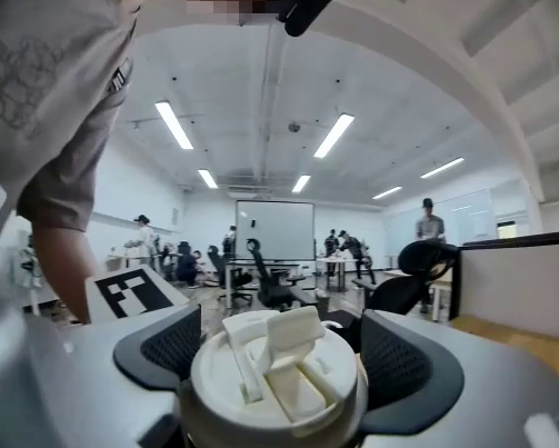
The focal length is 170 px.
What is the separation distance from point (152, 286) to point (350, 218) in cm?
635.7

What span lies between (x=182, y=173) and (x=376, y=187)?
7066mm

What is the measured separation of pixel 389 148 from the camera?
390.4cm

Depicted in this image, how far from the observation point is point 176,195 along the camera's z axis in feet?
17.72

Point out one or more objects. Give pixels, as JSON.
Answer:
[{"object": "lid", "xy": [272, 397]}]

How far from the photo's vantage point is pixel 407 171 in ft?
16.18

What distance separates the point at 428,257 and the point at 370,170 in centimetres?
559.7

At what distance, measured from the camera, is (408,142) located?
11.666 ft

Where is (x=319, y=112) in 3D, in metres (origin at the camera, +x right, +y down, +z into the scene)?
(0.810, -2.288, 3.079)

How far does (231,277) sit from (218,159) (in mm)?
3424

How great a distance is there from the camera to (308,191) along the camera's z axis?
6.05m

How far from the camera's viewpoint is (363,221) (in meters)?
5.88

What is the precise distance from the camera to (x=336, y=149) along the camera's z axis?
4193 mm

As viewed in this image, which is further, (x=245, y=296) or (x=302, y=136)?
(x=302, y=136)

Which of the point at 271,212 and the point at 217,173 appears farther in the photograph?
the point at 217,173

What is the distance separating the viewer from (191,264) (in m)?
3.89

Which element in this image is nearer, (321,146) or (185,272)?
(321,146)

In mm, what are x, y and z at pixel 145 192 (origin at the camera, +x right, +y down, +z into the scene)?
(-3490, -842, 3694)
